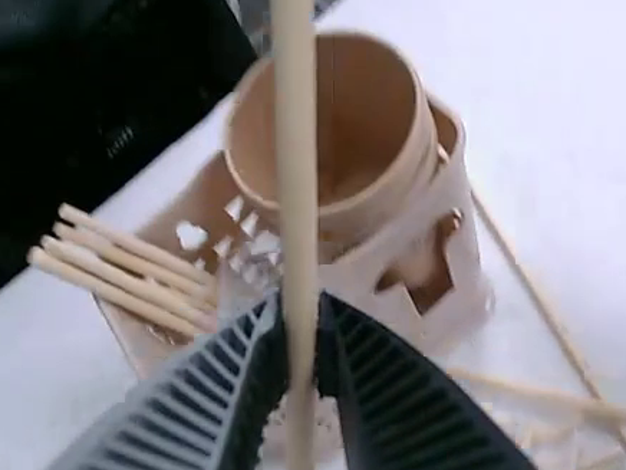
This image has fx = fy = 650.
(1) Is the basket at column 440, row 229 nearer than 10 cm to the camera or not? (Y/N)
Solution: N
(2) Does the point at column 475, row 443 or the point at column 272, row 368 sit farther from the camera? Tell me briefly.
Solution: That would be the point at column 272, row 368.
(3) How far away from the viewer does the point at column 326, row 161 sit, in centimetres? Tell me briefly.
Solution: It's 28.2 cm away.
